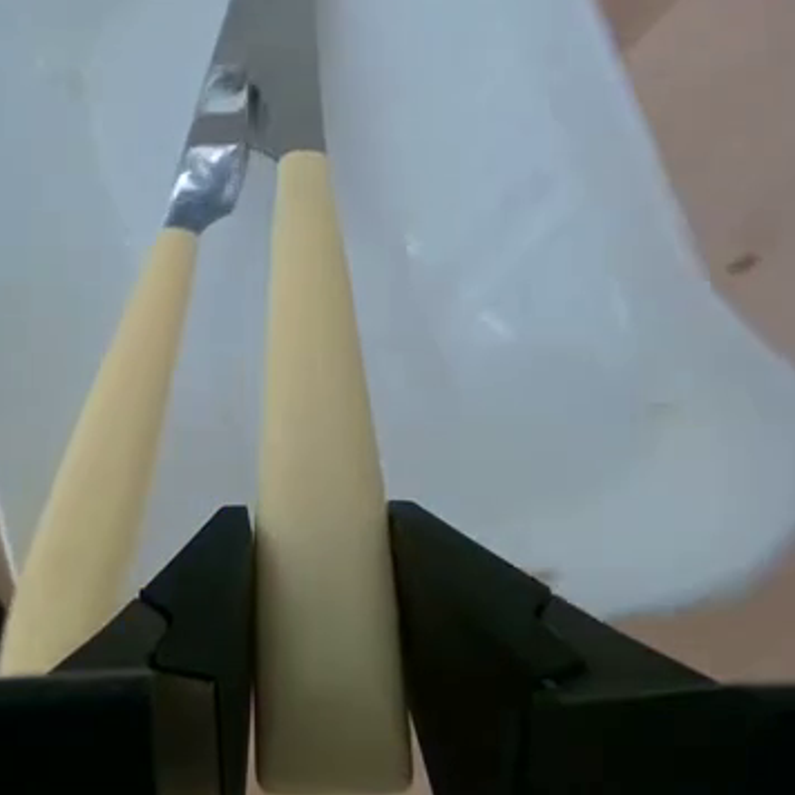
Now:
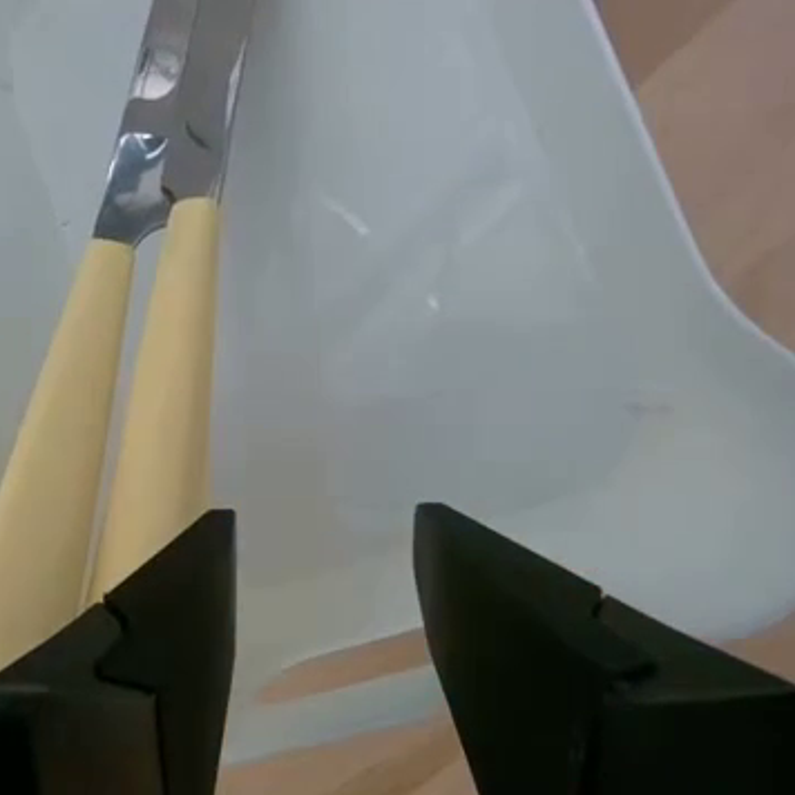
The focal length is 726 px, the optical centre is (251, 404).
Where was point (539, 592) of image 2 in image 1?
on the gripper
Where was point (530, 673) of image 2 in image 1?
on the gripper
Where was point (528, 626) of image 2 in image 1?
on the gripper
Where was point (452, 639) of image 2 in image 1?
on the gripper
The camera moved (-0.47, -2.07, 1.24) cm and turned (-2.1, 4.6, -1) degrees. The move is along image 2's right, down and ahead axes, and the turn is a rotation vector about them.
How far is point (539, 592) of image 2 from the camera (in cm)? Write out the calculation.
In image 1: it moves with the camera, so can't triangulate
Estimated depth ~ 7.5 cm
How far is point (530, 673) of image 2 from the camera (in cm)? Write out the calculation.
In image 1: it moves with the camera, so can't triangulate
Estimated depth ~ 7.1 cm
